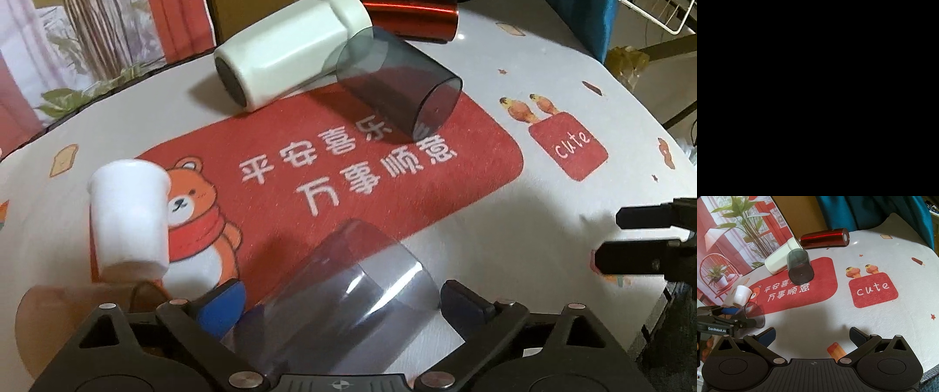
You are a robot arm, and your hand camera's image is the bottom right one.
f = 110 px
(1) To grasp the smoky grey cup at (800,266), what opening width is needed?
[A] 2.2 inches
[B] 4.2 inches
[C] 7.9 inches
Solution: [A] 2.2 inches
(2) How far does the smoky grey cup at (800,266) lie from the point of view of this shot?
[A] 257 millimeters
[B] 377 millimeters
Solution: [A] 257 millimeters
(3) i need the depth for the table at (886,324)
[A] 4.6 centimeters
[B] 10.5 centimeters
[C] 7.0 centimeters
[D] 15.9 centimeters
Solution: [D] 15.9 centimeters
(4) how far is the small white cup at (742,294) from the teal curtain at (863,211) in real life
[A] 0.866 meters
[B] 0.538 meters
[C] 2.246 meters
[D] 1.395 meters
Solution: [B] 0.538 meters
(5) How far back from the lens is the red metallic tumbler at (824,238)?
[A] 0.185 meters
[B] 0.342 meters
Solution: [B] 0.342 meters
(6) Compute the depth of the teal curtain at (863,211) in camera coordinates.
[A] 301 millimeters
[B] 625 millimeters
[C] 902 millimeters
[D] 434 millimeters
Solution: [A] 301 millimeters
